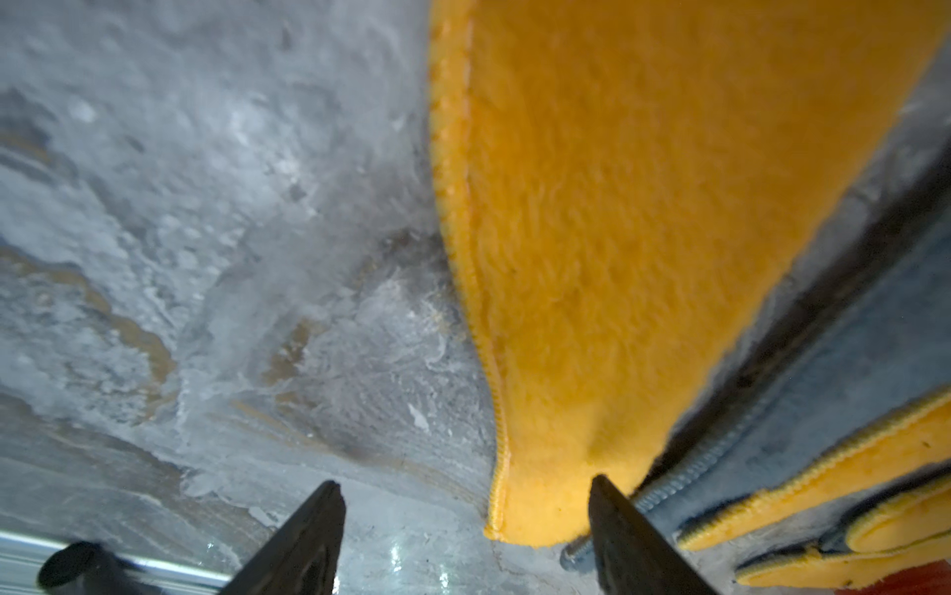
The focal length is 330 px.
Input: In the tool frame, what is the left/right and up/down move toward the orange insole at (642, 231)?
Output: Right: 3.2 cm; up: 7.2 cm
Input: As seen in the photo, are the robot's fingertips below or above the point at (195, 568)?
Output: Above
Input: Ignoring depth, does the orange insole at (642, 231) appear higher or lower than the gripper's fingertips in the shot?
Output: Higher
